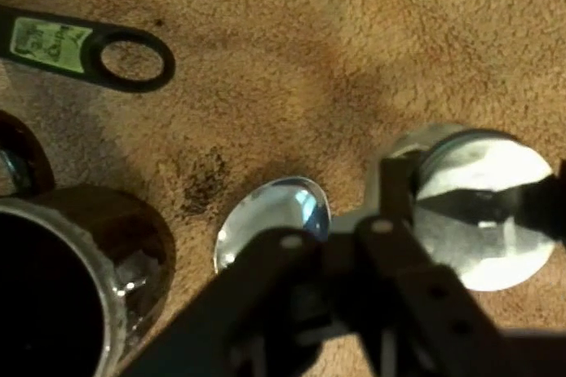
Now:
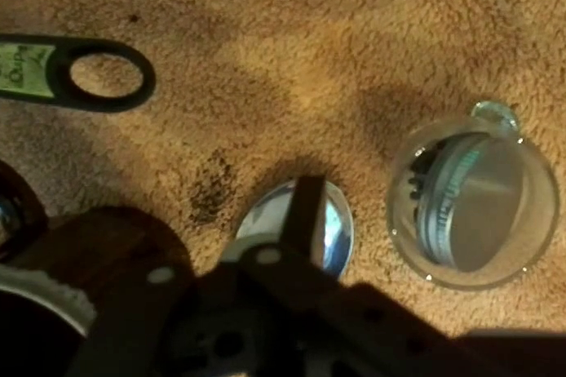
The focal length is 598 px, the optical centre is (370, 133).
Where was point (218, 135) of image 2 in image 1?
[218, 133]
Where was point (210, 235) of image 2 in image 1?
[197, 226]
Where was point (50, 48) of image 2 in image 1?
[88, 31]
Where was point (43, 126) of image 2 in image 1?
[61, 109]
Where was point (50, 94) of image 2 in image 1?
[81, 70]
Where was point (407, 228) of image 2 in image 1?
moved
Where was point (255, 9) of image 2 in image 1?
[266, 26]
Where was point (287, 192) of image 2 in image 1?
[275, 185]
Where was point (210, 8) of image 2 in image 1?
[226, 21]
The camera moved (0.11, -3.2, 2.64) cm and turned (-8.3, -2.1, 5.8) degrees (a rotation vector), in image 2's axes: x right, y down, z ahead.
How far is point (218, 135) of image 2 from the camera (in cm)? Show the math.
Match in image 1: (218, 133)
Lens distortion: small
Corrected for the turn = (218, 133) rotated by (8.3, 2.1, -5.8) degrees = (236, 61)
Disparity in y = 61 − 135 = -74 px
Pixels from centre = 61 − 133 = -72 px
Depth = (focal length × move down − pixels from centre × move ahead) / disparity = (598 × (-3.2) − (-72) × 2.64) / (-74) = (-1913.6 − (-190.08)) / (-74) = -1723.52 / (-74) = 23.3 cm
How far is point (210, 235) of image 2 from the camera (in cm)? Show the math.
Match in image 1: (197, 226)
Lens distortion: small
Corrected for the turn = (197, 226) rotated by (8.3, 2.1, -5.8) degrees = (228, 154)
Disparity in y = 154 − 235 = -81 px
Pixels from centre = 154 − 133 = 21 px
Depth = (focal length × move down − pixels from centre × move ahead) / disparity = (598 × (-3.2) − 21 × 2.64) / (-81) = (-1913.6 − 55.44) / (-81) = -1969.04 / (-81) = 24.3 cm
